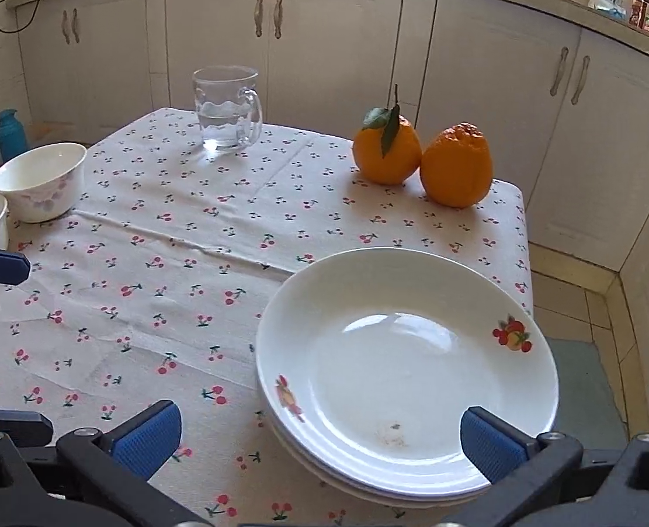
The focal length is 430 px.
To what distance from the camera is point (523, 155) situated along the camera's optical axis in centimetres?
109.6

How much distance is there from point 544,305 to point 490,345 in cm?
103.2

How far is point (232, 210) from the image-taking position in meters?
0.42

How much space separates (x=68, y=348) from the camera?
0.877 ft

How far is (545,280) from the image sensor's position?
125.0 cm

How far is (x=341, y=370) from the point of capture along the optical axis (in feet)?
0.87

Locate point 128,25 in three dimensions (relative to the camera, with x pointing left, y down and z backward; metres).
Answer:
(0.661, -0.833, -1.223)

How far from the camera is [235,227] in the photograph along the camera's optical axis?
39.5 centimetres

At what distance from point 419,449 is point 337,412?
0.05 meters

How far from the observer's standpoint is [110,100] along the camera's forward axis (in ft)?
4.72

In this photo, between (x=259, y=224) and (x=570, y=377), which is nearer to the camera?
(x=259, y=224)

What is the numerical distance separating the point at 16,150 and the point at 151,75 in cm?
63.6

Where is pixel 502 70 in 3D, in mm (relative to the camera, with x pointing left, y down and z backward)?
(-456, -511, -987)

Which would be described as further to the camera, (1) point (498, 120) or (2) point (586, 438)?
(1) point (498, 120)

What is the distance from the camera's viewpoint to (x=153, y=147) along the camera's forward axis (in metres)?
0.53

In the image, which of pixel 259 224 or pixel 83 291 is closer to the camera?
pixel 83 291

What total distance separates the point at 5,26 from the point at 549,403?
208.3cm
